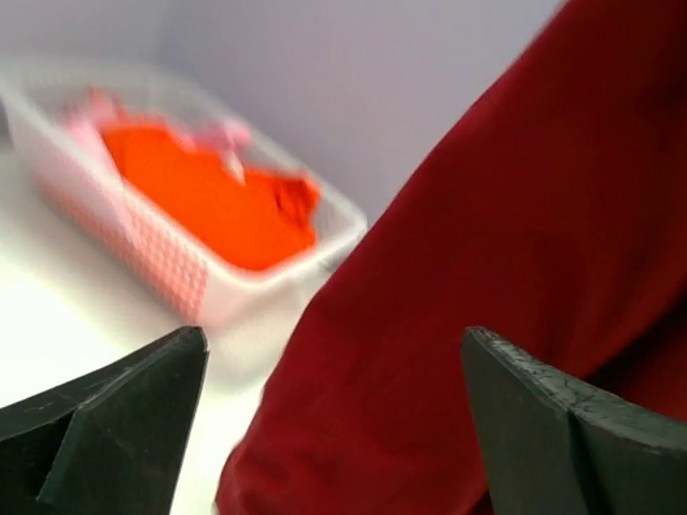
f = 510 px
To narrow the gripper's gap from the basket at pixel (211, 291), is a move to the left or to the right needed?
=> left
To line up with the cloth at pixel (255, 223), does the gripper go right or left?
=> left
